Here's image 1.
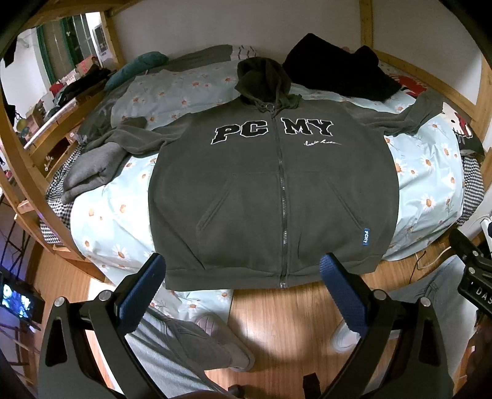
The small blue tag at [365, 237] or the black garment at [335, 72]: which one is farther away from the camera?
The black garment.
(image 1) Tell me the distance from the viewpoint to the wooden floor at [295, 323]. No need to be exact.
Approx. 0.68 meters.
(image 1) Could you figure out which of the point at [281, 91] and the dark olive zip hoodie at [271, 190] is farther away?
The point at [281, 91].
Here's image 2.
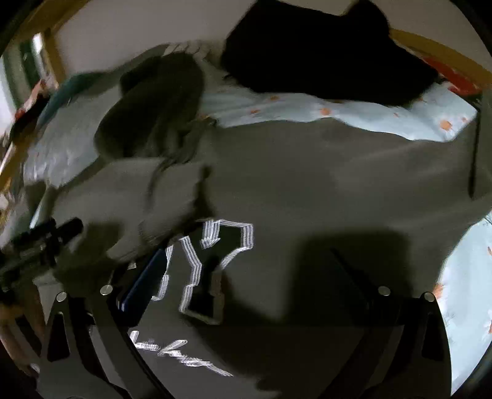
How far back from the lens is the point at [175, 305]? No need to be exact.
Approx. 0.15 meters.
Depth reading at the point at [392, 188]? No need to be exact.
Approx. 0.18 meters.
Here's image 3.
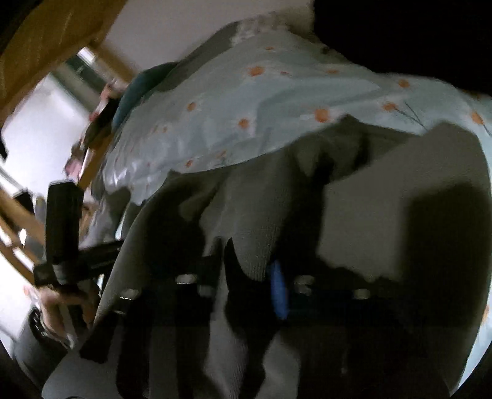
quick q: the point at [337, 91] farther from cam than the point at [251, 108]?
No.
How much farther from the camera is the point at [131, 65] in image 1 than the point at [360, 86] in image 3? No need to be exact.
0.55 meters.
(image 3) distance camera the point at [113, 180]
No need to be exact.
Approx. 0.51 meters.
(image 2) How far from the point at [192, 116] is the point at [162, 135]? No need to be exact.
Approx. 0.08 meters.
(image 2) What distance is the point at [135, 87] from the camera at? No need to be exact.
Approx. 0.30 meters.
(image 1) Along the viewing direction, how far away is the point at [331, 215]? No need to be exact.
Approx. 0.40 meters.
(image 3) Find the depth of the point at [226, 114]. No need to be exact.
Approx. 0.29 meters.
